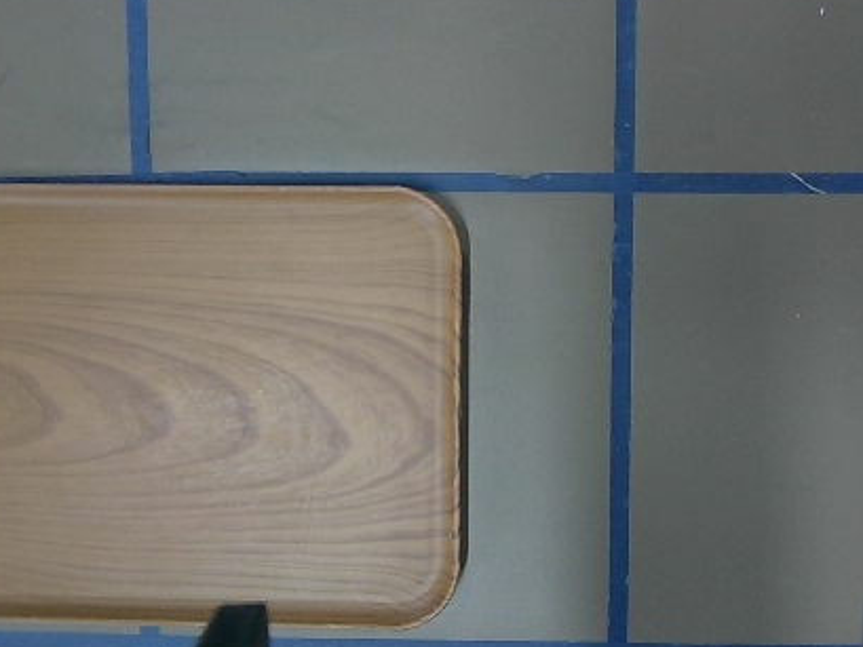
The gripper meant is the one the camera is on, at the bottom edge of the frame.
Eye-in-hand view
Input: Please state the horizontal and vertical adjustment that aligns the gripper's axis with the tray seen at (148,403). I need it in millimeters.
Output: left 187 millimeters; down 47 millimeters
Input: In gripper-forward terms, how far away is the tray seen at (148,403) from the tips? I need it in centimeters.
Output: 33.8 centimeters
